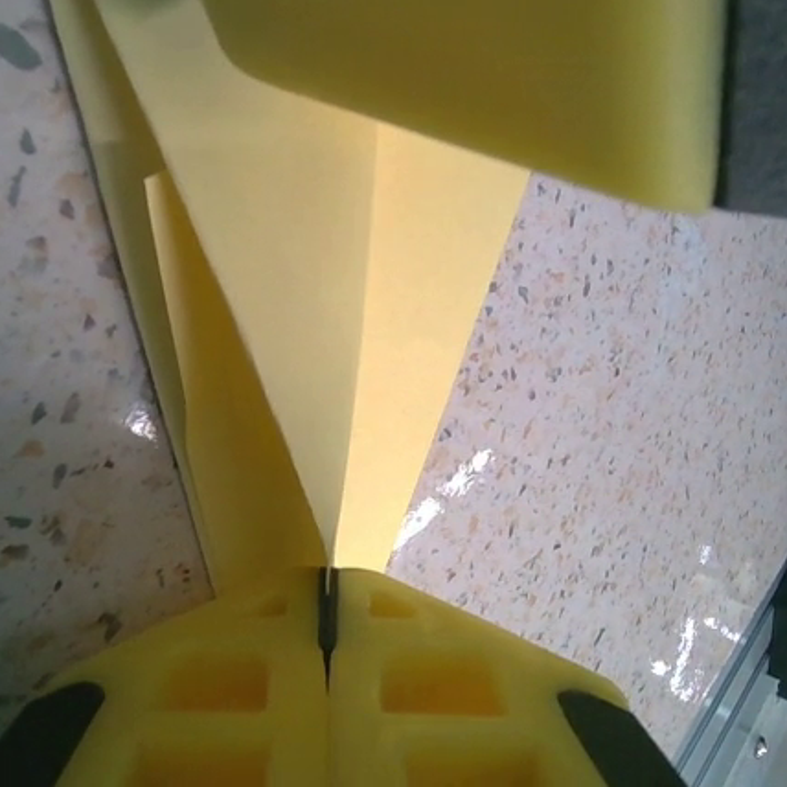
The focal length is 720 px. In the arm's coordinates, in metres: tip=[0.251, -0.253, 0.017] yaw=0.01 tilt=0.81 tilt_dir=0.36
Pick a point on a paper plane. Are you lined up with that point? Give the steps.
Paper plane: at (348, 364)
Spot straight below the gripper: (286, 581)
Gap right in the image ≈ 0.005 m
Gap up in the image ≈ 0.031 m
Image right, in the arm's axes = (cos(yaw), sin(yaw)) = (cos(0.01), sin(0.01)) = (1.000, 0.010)
Image up, in the arm's axes = (-sin(yaw), cos(yaw)) = (-0.010, 1.000)
Move = gap right × image right + gap up × image up = 0.005 × (1.000, 0.010) + 0.031 × (-0.010, 1.000) = (0.005, 0.031) m
New position = tip + move = (0.251, -0.253) + (0.005, 0.031) = (0.256, -0.222) m
Length of the move = √(0.005² + 0.031²) = 0.031 m
Lined up (within 0.02 m)? 0.031 ≥ 0.02, so no
